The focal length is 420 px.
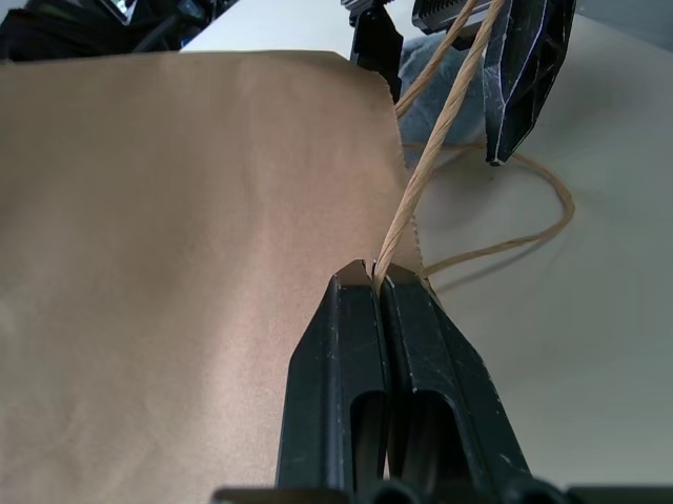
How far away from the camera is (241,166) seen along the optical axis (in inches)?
5.32

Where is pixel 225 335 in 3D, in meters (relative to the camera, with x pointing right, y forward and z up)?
(-0.030, 0.112, -0.022)

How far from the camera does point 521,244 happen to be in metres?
0.200

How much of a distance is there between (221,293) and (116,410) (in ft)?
0.132

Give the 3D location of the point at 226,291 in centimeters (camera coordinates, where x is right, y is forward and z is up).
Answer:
(-3.1, 11.7, -1.0)

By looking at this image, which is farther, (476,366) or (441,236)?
(441,236)

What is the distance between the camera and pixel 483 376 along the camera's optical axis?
0.065m

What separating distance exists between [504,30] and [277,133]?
0.253ft

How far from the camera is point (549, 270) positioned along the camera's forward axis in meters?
0.188

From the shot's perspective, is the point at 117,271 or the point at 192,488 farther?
the point at 117,271

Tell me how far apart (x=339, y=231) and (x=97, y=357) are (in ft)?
0.249

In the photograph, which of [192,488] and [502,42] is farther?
[502,42]

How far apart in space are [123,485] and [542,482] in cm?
9.5

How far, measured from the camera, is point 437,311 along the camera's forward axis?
7.4 centimetres

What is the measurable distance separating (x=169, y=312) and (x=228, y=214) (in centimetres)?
3.4

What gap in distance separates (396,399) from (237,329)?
0.060m

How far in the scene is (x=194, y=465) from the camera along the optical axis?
3.88 inches

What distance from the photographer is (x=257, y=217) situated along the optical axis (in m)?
0.125

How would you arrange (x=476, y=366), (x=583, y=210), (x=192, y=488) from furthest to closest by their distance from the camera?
(x=583, y=210)
(x=192, y=488)
(x=476, y=366)

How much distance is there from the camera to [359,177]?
0.398ft

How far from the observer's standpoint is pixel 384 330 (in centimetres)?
7.2

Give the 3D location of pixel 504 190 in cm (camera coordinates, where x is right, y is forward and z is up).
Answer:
(8.8, 21.8, 3.4)

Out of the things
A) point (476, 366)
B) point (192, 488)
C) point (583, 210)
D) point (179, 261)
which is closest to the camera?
point (476, 366)
